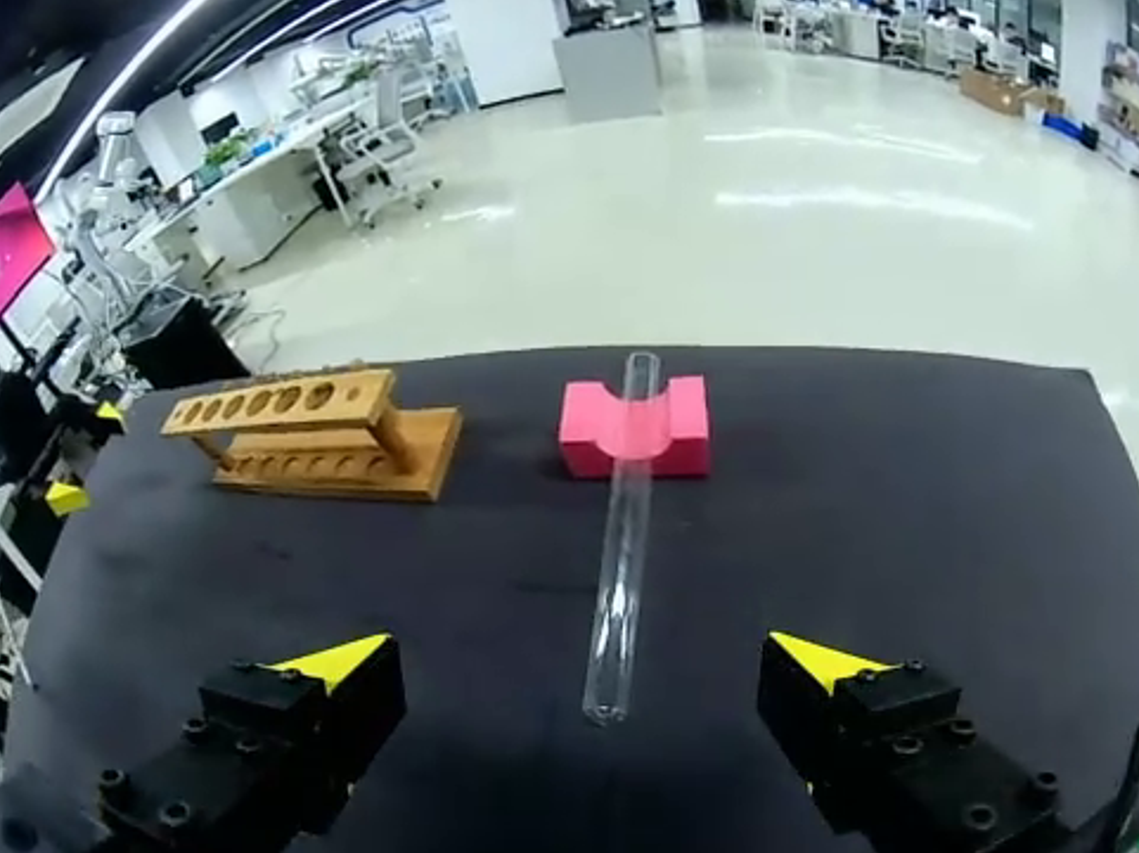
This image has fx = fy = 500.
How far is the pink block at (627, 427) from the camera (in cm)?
26.5
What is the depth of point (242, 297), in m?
2.480
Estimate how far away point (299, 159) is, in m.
2.797
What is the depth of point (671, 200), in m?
2.077
